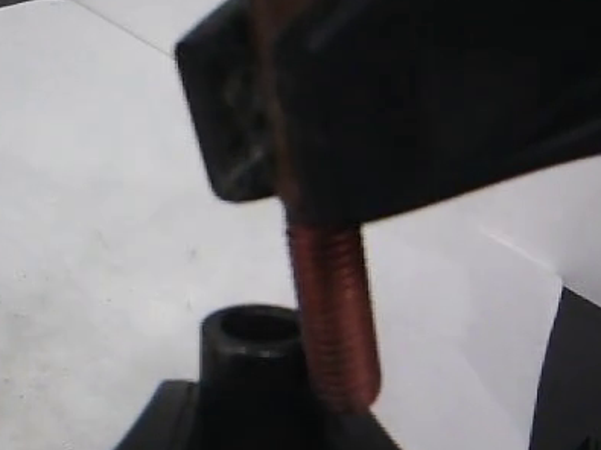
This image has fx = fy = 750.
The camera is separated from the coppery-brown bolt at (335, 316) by 0.095m.
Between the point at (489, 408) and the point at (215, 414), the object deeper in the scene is the point at (489, 408).
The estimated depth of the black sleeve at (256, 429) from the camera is 0.105m.
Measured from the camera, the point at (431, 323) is 0.556m away.
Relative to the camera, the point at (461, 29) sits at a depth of 0.076m.
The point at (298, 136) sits 0.081m from the camera.
